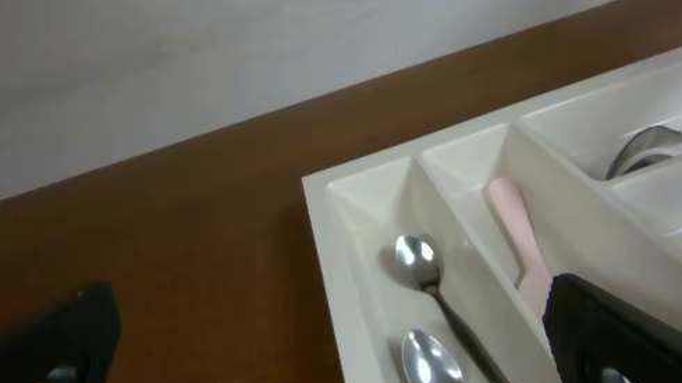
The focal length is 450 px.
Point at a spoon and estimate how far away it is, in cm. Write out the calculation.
Pixel: (432, 368)
Endpoints: (402, 359), (454, 359)
Apparent size = 454 - 402 = 52 px
Real size ~ 2.8 cm
Depth = focal length * real size / apparent size = 450 * 2.8 / 52 = 24.2 cm
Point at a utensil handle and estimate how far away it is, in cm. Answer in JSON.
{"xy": [460, 326], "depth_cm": 27.2}
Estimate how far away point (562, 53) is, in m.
0.534
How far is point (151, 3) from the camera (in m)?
0.542
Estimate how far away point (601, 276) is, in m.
0.268
